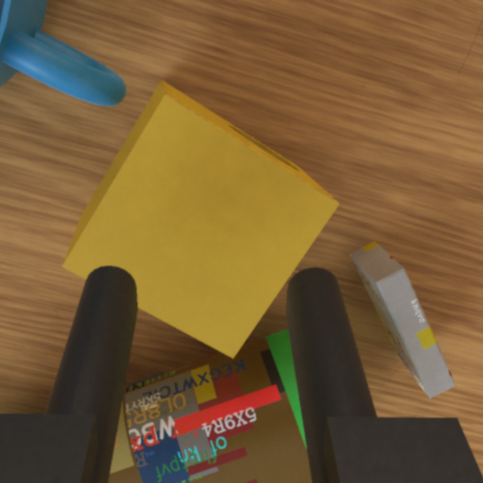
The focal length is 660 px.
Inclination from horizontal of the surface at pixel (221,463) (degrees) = 17
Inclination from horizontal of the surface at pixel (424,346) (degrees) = 0
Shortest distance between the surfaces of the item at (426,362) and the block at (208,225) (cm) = 4.1
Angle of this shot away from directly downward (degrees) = 19
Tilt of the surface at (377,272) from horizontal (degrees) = 90
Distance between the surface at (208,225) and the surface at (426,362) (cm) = 11.4
